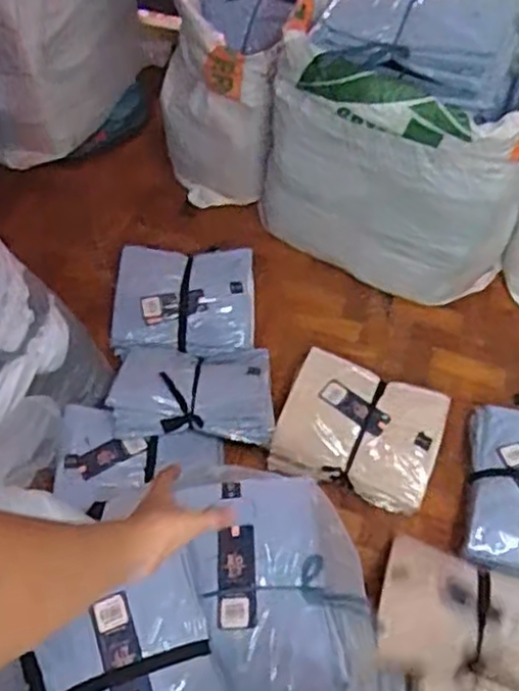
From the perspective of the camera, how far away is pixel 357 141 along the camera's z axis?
45.11 inches

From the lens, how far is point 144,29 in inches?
71.99

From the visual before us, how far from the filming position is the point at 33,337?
1.202m

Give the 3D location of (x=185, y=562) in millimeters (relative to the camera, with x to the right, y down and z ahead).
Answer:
(-93, 268, 918)

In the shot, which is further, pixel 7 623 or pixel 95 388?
pixel 95 388

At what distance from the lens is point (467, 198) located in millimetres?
1190

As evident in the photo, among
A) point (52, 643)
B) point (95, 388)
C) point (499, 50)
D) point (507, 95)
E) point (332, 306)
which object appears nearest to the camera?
point (52, 643)

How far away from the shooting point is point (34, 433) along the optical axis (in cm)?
103.7

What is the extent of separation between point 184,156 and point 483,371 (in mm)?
737

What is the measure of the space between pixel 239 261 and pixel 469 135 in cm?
51.7

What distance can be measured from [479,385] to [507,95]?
0.517m

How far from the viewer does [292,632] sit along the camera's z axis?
34.43 inches

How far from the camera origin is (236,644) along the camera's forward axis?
0.867m

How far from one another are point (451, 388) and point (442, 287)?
0.616ft

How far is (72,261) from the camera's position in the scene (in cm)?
147.6

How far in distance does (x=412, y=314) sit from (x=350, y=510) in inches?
16.24

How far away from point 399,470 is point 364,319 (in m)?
0.333

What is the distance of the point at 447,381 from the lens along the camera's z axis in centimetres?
137.8

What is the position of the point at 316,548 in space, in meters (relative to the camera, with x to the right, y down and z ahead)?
(0.069, 0.252, 0.937)

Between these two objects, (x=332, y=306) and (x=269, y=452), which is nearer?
(x=269, y=452)

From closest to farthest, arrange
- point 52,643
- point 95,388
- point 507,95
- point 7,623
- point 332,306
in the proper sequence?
1. point 7,623
2. point 52,643
3. point 507,95
4. point 95,388
5. point 332,306

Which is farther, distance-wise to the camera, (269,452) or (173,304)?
(173,304)

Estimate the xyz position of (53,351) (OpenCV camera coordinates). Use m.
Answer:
(-0.358, 0.010, 1.245)
